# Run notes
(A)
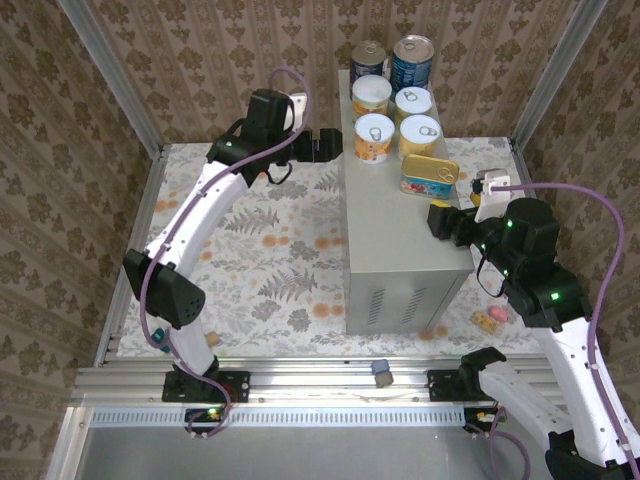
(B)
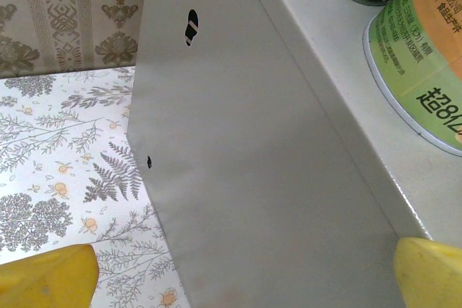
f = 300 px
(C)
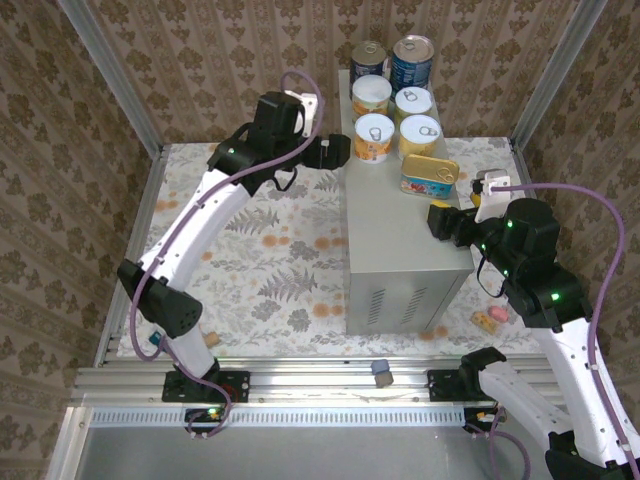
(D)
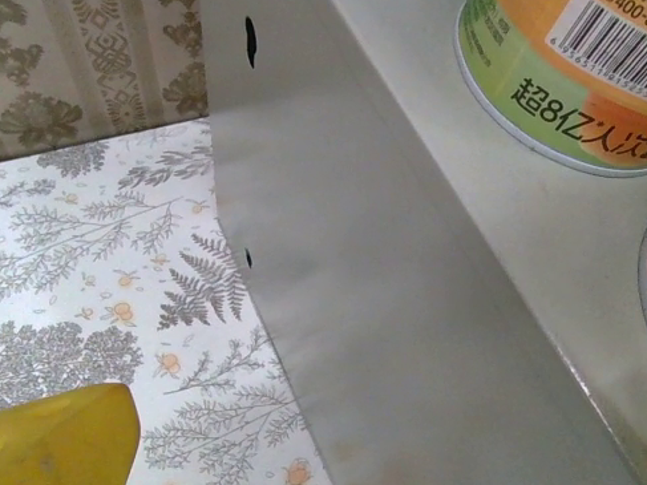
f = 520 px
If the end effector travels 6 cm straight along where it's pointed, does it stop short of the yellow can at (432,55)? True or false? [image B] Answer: False
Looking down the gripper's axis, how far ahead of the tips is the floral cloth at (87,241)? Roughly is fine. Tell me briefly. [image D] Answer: About 32 cm, forward only.
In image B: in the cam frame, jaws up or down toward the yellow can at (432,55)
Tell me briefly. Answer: Go up to aim at the yellow can at (432,55).
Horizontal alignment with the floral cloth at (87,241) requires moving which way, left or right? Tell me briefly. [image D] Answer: The floral cloth at (87,241)? left.
